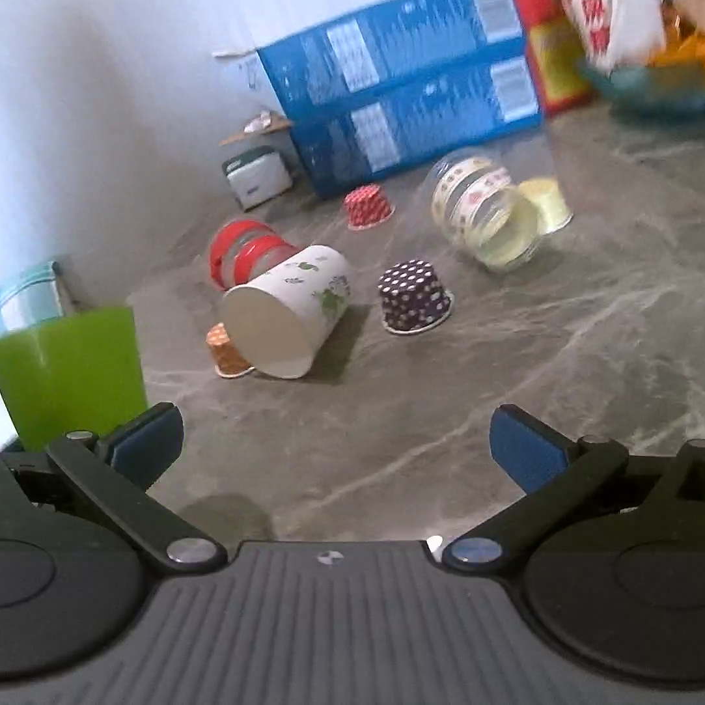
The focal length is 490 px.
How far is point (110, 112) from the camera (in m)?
0.760
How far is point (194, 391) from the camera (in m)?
0.350
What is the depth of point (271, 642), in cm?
4.1
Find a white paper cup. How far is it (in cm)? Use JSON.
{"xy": [279, 318], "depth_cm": 29.3}
